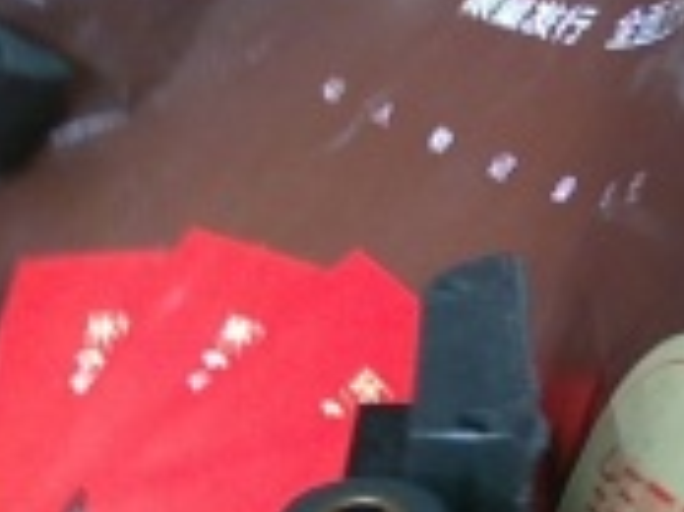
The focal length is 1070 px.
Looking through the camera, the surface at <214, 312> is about 157 mm away.
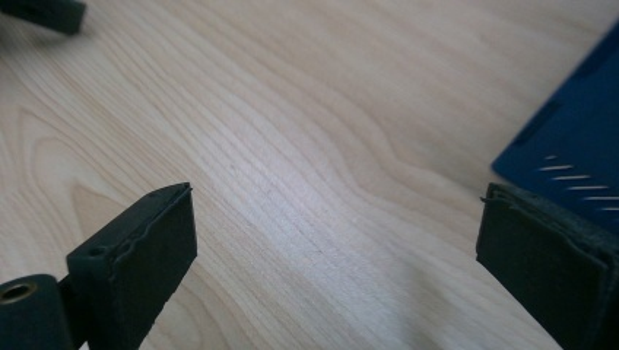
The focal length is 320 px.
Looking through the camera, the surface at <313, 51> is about 197 mm away.
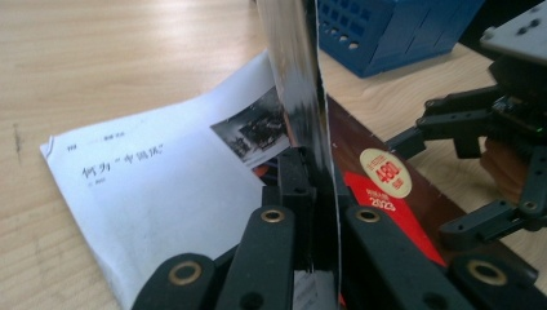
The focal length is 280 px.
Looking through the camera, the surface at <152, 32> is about 330 mm away.
